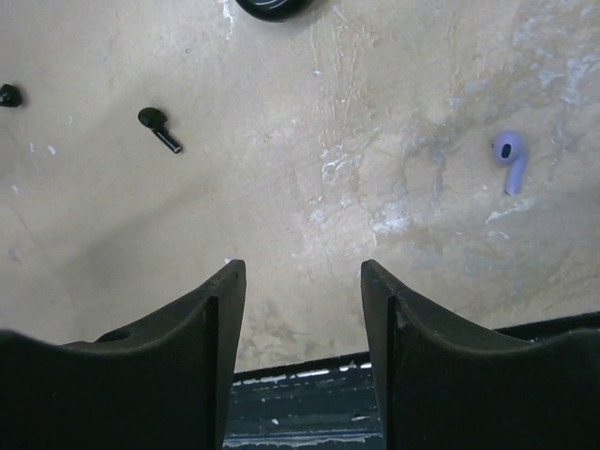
Say whether the arm needs to shift left or right to align with the black earbud at (153,117).
Options: left | right
left
gap between jaw tips and the lavender earbud at (509,145)?
Options: 11 cm | 6 cm | 20 cm
11 cm
Estimate the camera's range to the black earbud at (153,117).
Options: 45 cm | 23 cm
23 cm
